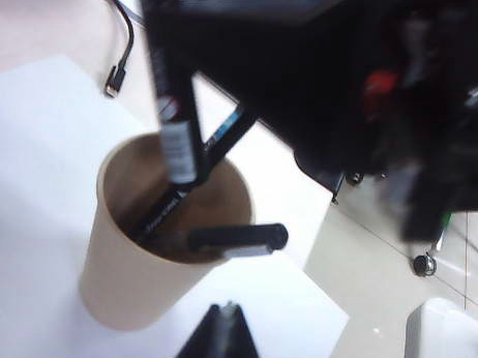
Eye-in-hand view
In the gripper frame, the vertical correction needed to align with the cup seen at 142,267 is 0.065 m down.
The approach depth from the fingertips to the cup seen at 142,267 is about 0.079 m.
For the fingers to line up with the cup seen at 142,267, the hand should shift 0.046 m to the left.
